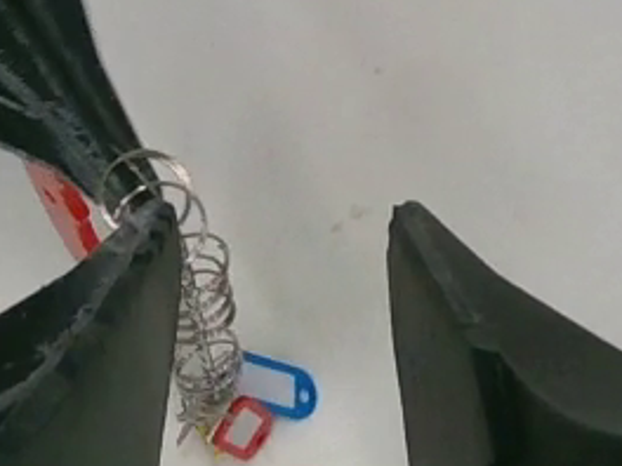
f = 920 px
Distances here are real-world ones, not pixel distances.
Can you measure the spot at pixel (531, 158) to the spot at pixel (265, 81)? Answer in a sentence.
That's roughly 5.6 in.

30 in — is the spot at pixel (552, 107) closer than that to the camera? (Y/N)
Y

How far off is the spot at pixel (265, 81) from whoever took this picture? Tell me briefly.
About 18.6 in from the camera.

